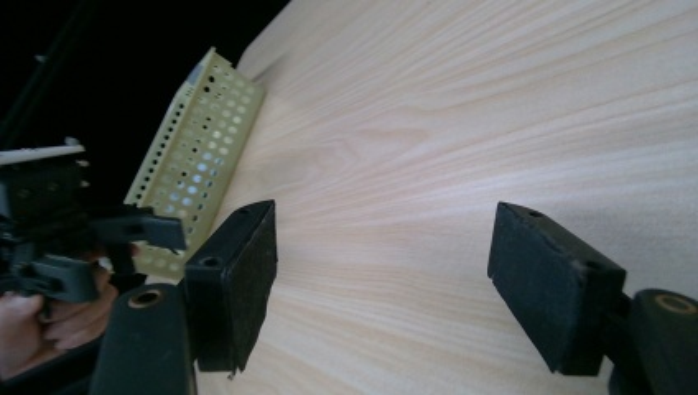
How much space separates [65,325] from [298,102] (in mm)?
275

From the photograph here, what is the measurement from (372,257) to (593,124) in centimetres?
11.2

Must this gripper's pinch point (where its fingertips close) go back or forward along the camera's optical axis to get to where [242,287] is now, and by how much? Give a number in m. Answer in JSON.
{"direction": "back", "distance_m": 0.038}

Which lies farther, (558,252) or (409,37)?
(409,37)

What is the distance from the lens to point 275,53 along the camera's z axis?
1.760 feet

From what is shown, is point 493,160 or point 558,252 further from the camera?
point 493,160

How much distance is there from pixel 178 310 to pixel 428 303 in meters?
0.111

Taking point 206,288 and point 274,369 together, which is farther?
point 274,369

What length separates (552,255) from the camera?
0.232 feet

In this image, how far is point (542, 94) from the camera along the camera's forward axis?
0.482ft

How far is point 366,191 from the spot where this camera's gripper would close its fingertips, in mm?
104

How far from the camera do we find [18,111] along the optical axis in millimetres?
898

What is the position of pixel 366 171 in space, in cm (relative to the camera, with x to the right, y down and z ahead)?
(1.1, -1.6, 22.4)

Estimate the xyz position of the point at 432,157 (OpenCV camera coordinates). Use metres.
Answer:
(0.043, -0.021, 0.184)

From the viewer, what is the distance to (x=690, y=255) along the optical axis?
3.64 inches

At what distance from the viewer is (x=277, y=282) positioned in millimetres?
257

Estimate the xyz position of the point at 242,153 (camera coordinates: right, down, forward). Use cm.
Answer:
(-13.5, -5.6, 45.9)

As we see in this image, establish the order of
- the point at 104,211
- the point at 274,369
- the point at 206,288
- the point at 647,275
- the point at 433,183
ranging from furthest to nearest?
1. the point at 104,211
2. the point at 274,369
3. the point at 433,183
4. the point at 647,275
5. the point at 206,288

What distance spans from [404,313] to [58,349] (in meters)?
0.287

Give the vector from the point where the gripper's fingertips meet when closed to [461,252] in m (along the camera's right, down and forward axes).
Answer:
(0.038, 0.016, 0.034)

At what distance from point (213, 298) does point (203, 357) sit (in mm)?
13

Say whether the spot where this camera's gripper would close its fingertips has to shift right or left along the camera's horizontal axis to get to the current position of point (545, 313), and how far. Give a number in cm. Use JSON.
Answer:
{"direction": "right", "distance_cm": 3.2}

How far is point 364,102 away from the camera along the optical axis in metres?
0.262

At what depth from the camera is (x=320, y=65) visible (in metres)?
0.365

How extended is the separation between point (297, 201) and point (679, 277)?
0.752 feet

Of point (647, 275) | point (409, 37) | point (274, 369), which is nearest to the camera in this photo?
point (647, 275)

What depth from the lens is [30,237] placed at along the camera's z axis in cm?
24.8
